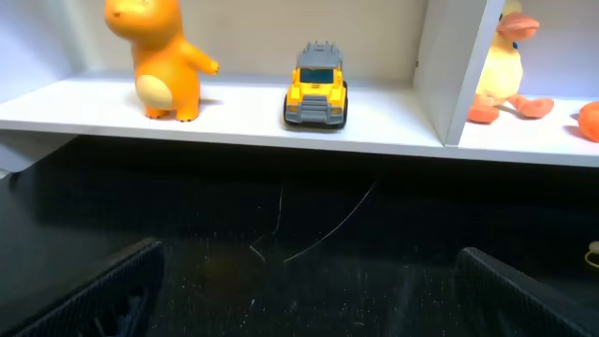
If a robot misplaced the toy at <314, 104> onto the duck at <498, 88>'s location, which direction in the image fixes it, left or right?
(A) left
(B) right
(A) left

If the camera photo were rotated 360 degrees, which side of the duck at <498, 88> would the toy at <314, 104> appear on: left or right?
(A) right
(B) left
(B) left

